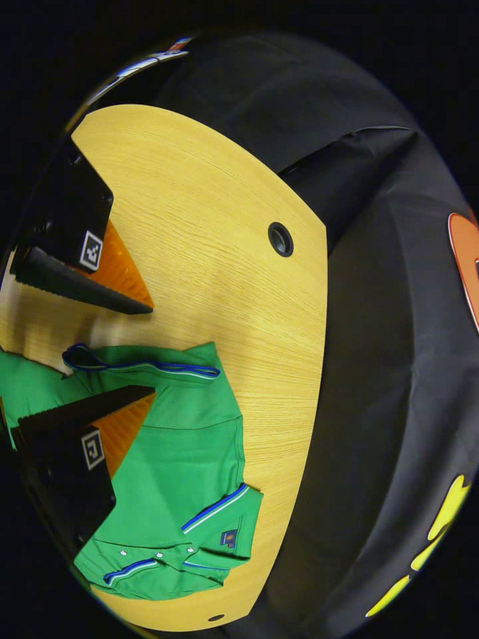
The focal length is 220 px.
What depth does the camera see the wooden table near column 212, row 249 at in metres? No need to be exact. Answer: 0.21 m
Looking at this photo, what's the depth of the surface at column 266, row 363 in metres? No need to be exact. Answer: 0.24 m
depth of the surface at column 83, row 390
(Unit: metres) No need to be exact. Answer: 0.11 m
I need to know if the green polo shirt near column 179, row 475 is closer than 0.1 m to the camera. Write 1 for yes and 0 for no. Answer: 0
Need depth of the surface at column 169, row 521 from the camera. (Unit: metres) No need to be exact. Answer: 0.13 m
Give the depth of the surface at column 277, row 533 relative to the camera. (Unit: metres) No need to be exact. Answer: 0.22 m
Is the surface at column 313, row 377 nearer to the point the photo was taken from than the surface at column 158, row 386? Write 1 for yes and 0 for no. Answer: 0
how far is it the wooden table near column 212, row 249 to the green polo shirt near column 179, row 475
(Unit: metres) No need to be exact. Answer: 0.22 m
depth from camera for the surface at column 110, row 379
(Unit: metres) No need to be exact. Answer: 0.13 m
